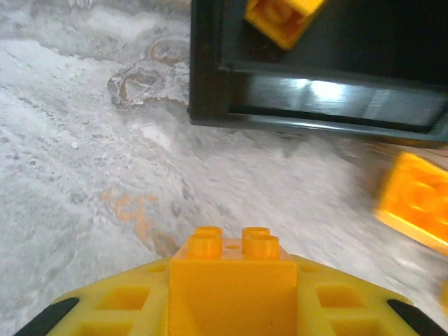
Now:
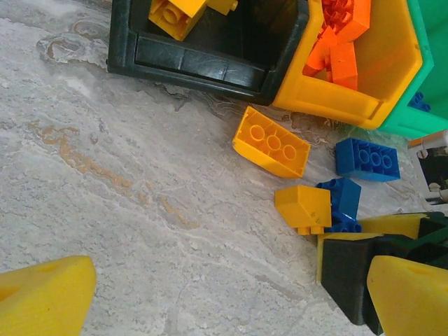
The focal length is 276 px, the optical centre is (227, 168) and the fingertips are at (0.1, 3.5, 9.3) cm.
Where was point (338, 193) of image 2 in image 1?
out of view
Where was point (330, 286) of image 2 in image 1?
out of view
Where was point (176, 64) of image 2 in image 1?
[291, 104]
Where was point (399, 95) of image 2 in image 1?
out of view
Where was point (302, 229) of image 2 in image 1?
out of view
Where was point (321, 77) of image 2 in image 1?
out of view
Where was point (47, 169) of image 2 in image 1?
[122, 253]
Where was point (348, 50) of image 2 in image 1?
out of view
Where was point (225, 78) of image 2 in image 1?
[370, 114]
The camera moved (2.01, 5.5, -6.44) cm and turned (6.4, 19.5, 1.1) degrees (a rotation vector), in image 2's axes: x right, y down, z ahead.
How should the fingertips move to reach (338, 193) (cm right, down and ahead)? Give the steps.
Match in image 1: out of view, so can't triangulate
Depth by eye ≈ 22.3 cm
Right of the camera = (x - centre x) * depth / focal length = (338 - 227) * 22.3 / 276 = 9.0 cm
Down from the camera = (y - centre y) * depth / focal length = (193 - 168) * 22.3 / 276 = 2.0 cm
Offset = (right, down, depth) - fingertips = (9.0, 2.0, 22.3) - (0.1, 3.5, 9.3) = (8.9, -1.5, 13.0) cm
Between the fingers? no
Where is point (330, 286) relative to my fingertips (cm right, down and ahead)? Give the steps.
Match in image 1: out of view, so can't triangulate
Depth by eye ≈ 19.5 cm
Right of the camera ≈ 7.4 cm
Down from the camera ≈ 8.5 cm
Offset = (right, down, depth) - fingertips = (7.4, 8.5, 19.5) - (0.1, 3.5, 9.3) = (7.3, 5.0, 10.2) cm
Between the fingers? no
